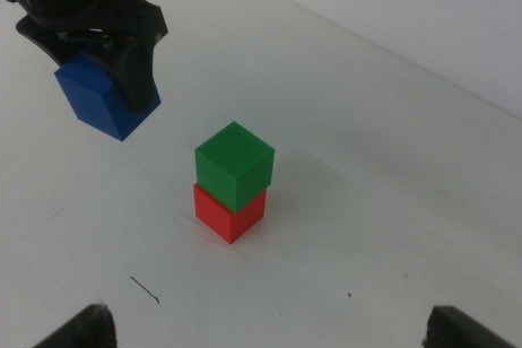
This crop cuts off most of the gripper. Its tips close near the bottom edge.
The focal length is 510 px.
If I'm the end effector, what's the offset to the blue cube at (95, 99) from my fingertips? -> left by 11.0 centimetres, up by 1.5 centimetres, forward by 25.2 centimetres
Distance from the end of the fingers to the small matte bright-red cube at (228, 224), please. -> 36.5 centimetres
How far do I shift left or right to line up with the green cube at (234, 157)? -> left by 1.7 centimetres
How far ahead of the fingertips is the green cube at (234, 157), measured along the gripper's pointing direction? -> 32.1 centimetres
